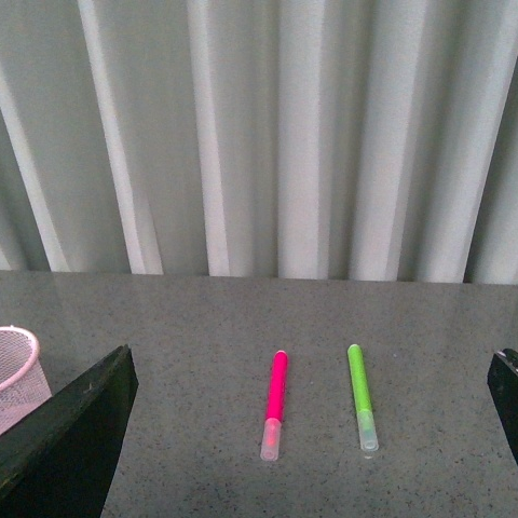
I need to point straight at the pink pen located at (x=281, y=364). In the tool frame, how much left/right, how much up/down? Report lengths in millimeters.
Shift 3 mm to the right and 259 mm down.
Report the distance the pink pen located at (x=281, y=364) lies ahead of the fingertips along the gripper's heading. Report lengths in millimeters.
It's 275 mm.
